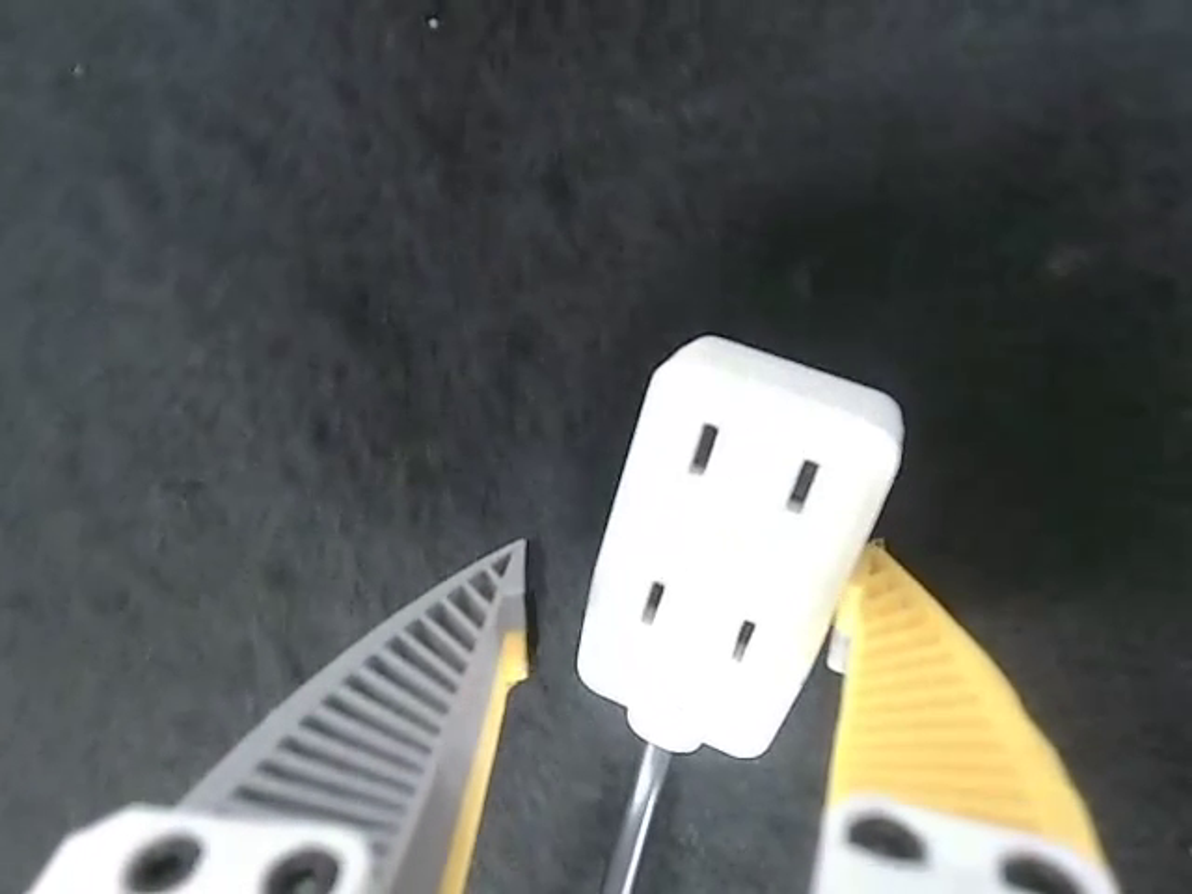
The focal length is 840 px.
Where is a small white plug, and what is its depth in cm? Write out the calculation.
Location: (758, 474)
Edges: (611, 516), (841, 593)
Size in pixels = √((841 - 611)² + (593 - 516)²) = 243 px
Real size ≈ 2.9 cm
Depth = focal length × real size / size in pixels = 840 × 2.9 / 243 = 10.0 cm
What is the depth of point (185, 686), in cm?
17.8
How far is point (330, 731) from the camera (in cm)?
9.1
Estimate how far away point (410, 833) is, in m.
0.078
